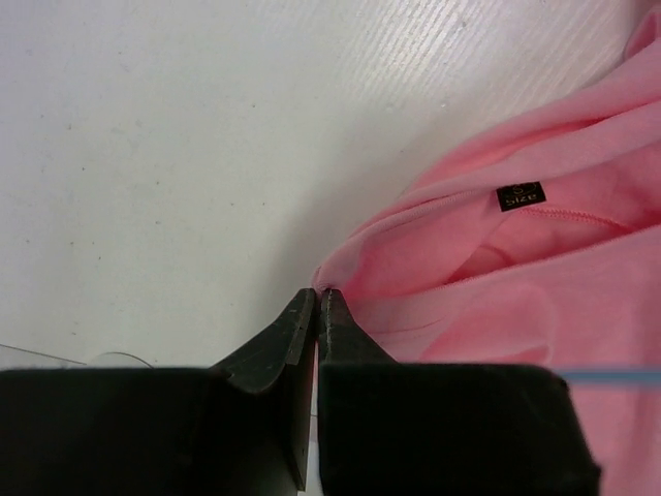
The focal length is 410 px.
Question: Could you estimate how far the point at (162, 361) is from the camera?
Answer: 0.243 meters.

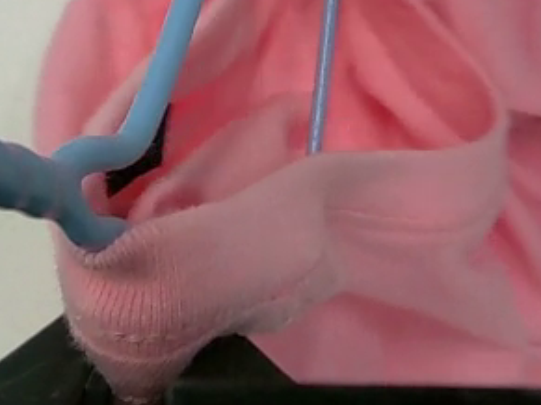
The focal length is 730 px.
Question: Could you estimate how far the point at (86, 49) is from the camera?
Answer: 0.240 meters.

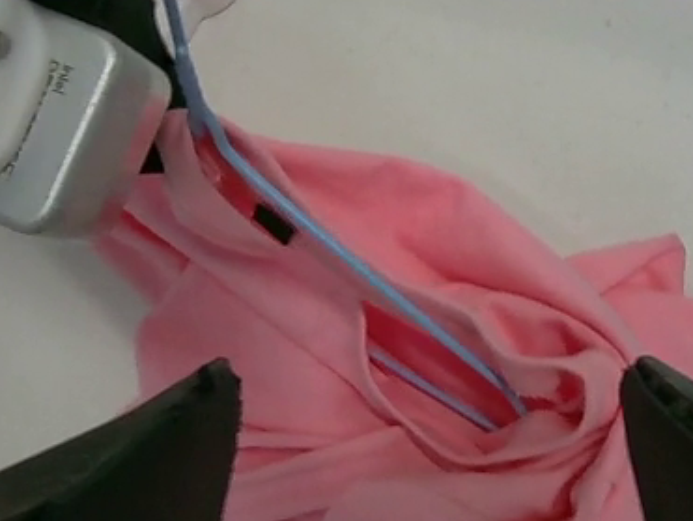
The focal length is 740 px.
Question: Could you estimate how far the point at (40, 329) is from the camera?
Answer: 0.414 meters.

